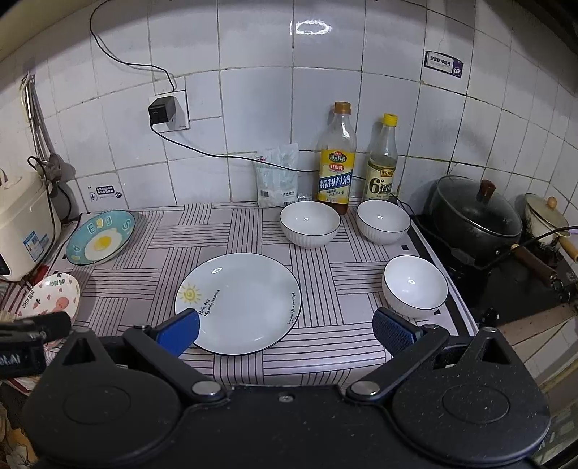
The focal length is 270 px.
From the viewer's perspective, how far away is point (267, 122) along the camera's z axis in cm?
55.1

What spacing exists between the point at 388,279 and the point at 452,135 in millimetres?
472

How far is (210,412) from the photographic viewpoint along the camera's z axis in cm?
4.9

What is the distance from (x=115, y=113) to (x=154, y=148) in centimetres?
13.8

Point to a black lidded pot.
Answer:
[477,217]

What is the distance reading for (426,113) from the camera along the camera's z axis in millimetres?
545

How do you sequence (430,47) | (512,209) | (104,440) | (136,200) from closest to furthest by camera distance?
1. (104,440)
2. (430,47)
3. (512,209)
4. (136,200)

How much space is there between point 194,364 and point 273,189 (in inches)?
16.02

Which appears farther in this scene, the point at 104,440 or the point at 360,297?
the point at 360,297

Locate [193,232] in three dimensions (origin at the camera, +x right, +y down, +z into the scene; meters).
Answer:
(-0.211, -0.039, 0.578)

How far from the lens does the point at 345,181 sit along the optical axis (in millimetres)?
574

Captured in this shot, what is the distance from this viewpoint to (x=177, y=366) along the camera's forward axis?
6.5 cm

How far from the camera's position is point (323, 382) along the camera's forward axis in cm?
36.6

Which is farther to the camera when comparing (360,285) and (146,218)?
(146,218)

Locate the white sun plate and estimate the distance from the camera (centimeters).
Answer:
(240, 301), 44.0 centimeters

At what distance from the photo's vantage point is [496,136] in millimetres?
578

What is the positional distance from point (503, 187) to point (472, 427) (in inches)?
39.83

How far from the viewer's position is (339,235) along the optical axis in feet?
1.90

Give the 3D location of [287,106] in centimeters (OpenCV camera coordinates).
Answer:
(-0.1, -31.1, 53.0)
